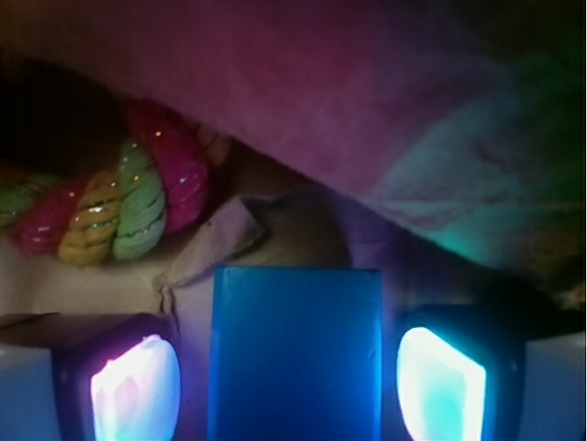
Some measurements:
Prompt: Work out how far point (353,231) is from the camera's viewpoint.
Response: 7.1 cm.

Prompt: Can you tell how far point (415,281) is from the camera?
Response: 7.1 cm.

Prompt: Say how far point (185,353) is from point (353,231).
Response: 4.7 cm.

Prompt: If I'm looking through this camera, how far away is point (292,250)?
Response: 7.0 cm.

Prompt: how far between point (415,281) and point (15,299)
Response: 9.3 cm.

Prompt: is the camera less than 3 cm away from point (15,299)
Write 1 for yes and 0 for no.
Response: 0

